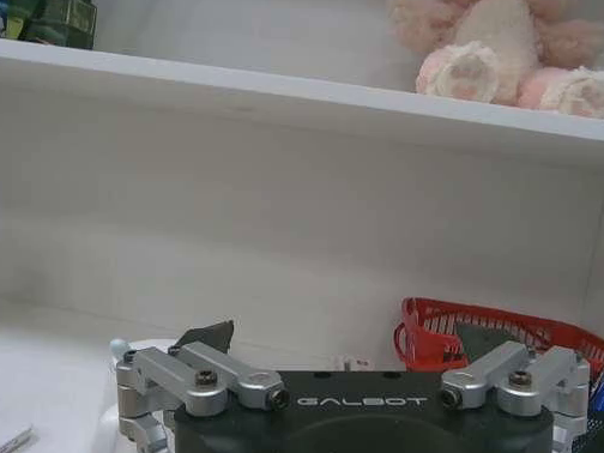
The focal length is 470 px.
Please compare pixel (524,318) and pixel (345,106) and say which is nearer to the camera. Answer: Pixel (345,106).
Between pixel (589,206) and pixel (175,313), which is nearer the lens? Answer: Pixel (589,206).
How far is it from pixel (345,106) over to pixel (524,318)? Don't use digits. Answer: Forty-one centimetres.
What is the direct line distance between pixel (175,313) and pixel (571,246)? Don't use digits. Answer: Fifty-eight centimetres.
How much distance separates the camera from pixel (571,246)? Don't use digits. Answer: Sixty-three centimetres.
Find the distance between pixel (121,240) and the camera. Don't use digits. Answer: Seventy-two centimetres.
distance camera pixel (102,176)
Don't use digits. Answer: Seventy-two centimetres.
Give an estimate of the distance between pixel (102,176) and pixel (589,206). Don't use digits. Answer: Seventy-one centimetres.
